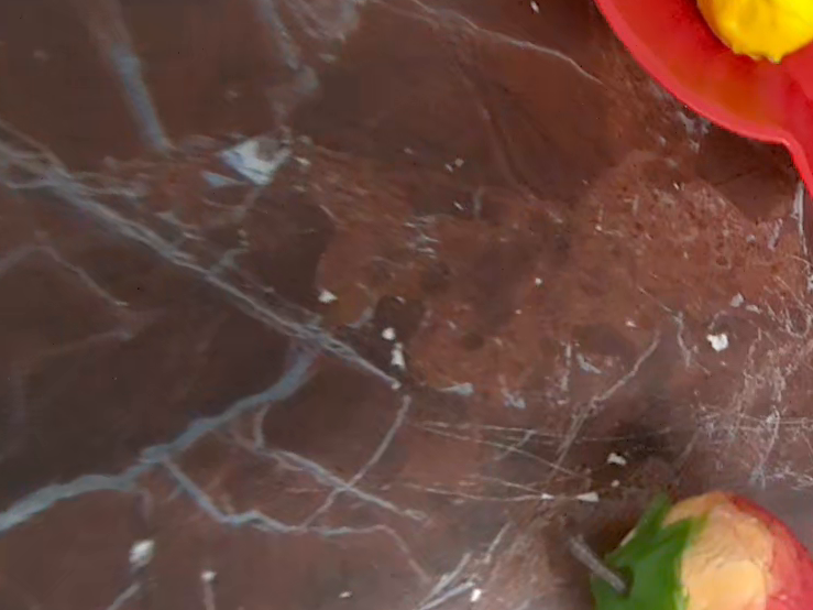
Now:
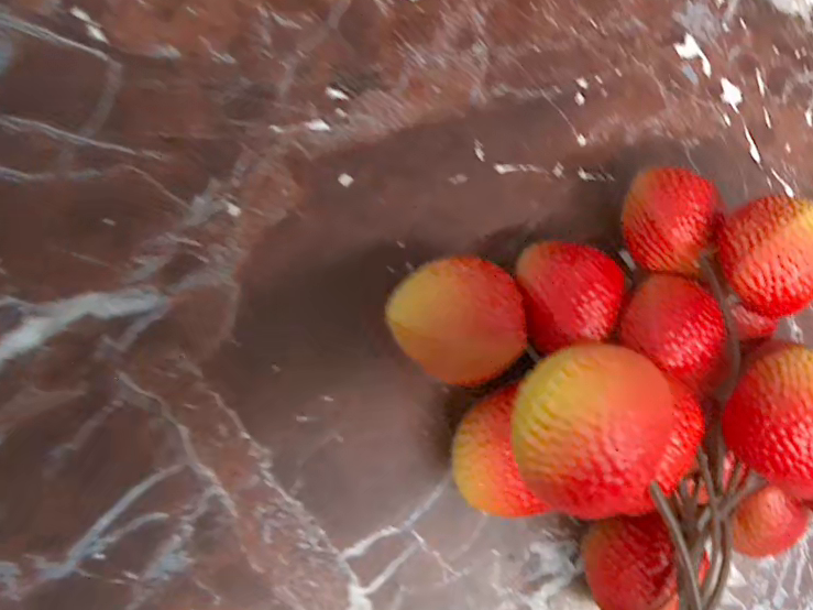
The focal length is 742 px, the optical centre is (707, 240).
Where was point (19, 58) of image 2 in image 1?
[313, 380]
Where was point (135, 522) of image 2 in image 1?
out of view
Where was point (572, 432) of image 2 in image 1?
out of view
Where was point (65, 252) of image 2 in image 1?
out of view
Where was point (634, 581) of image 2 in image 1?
out of view
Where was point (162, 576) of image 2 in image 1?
out of view
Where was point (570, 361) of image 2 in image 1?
out of view
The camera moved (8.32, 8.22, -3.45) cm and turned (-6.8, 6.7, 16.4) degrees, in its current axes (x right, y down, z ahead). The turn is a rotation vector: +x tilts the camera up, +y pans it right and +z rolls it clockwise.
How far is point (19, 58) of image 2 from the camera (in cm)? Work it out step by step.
In image 1: (313, 380)
Lens distortion: small, but non-square pixels can throw off triangulation
Depth ≈ 19.6 cm
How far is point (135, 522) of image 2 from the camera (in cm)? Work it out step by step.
In image 1: out of view, so can't triangulate
Depth ≈ 19.4 cm
